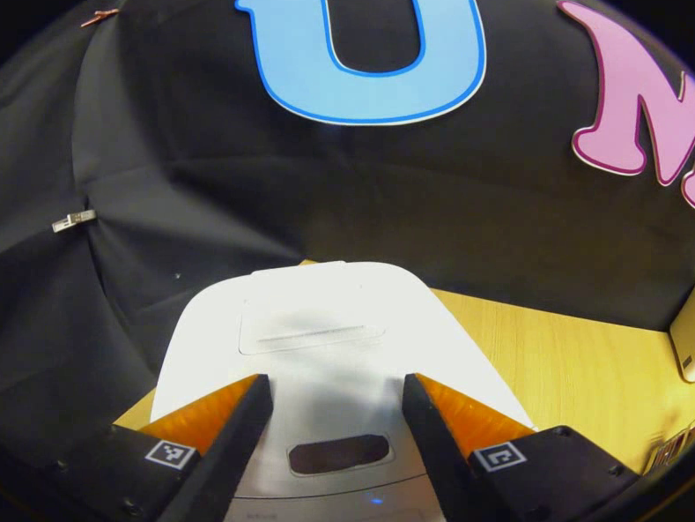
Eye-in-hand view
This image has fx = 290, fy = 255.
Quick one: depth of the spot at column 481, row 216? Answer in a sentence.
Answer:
The image puts the spot at column 481, row 216 at a depth of 35.2cm.
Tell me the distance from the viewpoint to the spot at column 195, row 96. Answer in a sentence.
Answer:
Relative to the camera, the spot at column 195, row 96 sits at a depth of 34.3cm.
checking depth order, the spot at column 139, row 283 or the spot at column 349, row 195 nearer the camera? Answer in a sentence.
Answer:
Depth-wise, of the spot at column 139, row 283 and the spot at column 349, row 195, the nearer is the spot at column 349, row 195.
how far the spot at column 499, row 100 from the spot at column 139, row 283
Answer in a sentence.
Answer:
The segment joining the spot at column 499, row 100 and the spot at column 139, row 283 has a length of 77.3cm.
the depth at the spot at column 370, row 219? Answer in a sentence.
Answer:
Looking through the camera, the spot at column 370, row 219 is about 43.4cm away.
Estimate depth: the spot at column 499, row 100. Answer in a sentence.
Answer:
Seen from the camera, the spot at column 499, row 100 lies at a depth of 23.1cm.
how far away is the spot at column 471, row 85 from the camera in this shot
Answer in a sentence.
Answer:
The spot at column 471, row 85 appears at a camera distance of 22.9cm.
